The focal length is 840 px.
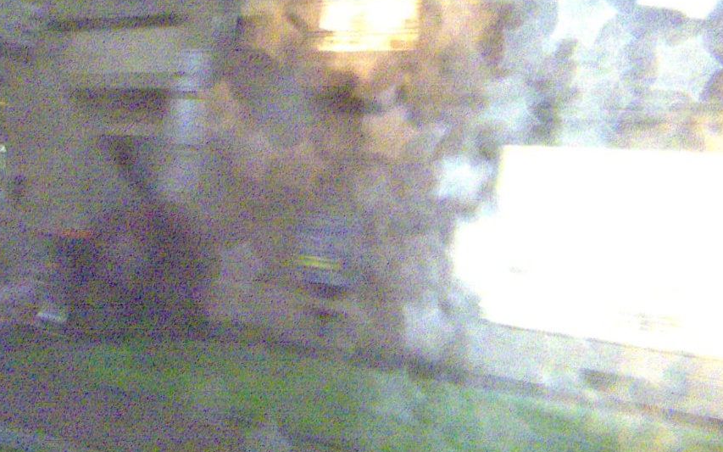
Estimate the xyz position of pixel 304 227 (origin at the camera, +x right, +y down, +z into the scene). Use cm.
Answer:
(-93, 3, 1326)

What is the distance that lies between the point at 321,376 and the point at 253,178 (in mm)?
5774

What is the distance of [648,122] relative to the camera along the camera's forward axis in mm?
11187

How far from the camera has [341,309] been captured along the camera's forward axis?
42.2 ft

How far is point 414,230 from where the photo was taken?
1248 cm

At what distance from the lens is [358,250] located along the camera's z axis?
1272cm

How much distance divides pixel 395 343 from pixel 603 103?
4336 mm

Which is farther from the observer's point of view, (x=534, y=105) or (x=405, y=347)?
(x=405, y=347)

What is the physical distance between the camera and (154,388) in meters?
7.24

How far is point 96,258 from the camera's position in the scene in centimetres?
1148

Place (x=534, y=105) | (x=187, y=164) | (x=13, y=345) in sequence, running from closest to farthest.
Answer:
(x=13, y=345) < (x=534, y=105) < (x=187, y=164)

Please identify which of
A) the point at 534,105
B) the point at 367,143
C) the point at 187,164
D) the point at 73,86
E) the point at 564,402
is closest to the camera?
the point at 564,402

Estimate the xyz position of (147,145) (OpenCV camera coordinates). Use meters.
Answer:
(-4.67, -1.69, 17.91)

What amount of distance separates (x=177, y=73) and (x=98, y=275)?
4.47 meters

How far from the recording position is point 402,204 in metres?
12.6

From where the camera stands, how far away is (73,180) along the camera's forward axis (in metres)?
16.1

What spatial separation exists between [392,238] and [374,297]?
883 mm

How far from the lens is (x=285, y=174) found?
44.5ft

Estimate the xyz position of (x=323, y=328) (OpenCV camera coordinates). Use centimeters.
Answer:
(-63, 157, 1322)

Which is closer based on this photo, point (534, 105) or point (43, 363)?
point (43, 363)

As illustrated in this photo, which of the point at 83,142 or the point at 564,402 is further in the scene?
the point at 83,142

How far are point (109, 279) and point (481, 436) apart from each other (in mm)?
6686

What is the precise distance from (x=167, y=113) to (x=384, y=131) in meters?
4.96
